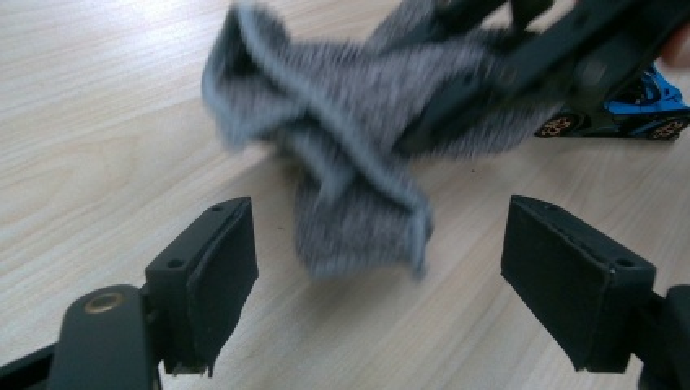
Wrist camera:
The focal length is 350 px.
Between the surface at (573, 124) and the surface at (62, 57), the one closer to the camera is the surface at (62, 57).
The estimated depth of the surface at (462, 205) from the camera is 187 mm.
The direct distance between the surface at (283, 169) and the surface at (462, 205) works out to 95 mm.
